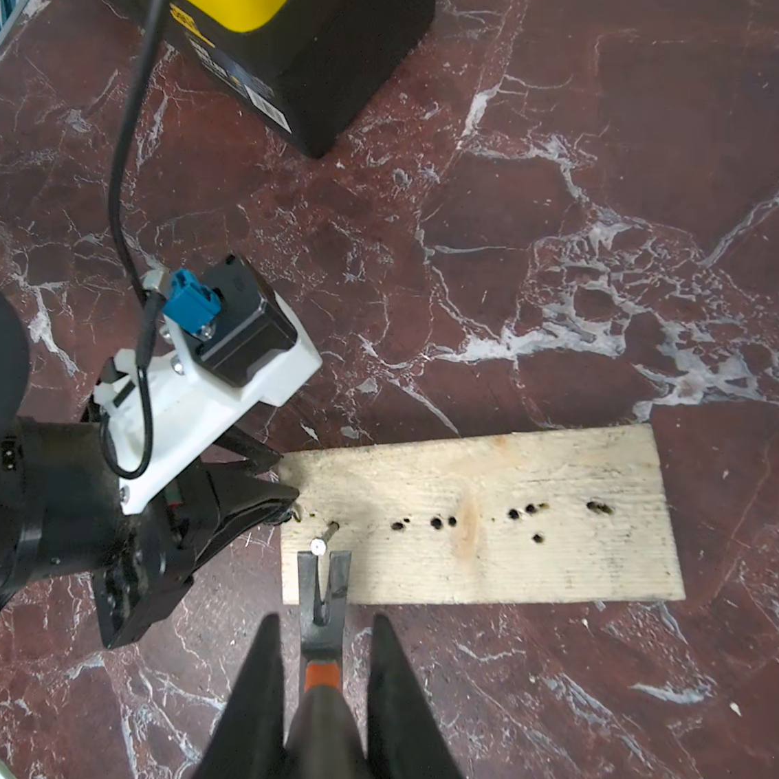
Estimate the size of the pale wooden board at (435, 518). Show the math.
True size ~ 19.6 cm
Endpoints: (285, 523), (668, 511)
Apparent size = sqrt((668 - 285)**2 + (523 - 511)**2) = 383 px
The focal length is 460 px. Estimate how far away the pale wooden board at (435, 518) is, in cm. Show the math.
Distance from the camera = focal length * true size / apparent size = 460 * 19.6 / 383 = 23.5 cm
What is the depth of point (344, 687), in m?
0.073
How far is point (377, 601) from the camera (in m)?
0.251
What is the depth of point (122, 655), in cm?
31.8
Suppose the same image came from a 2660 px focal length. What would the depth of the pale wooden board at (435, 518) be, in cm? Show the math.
Distance from the camera = focal length * true size / apparent size = 2660 * 19.6 / 383 = 136.1 cm
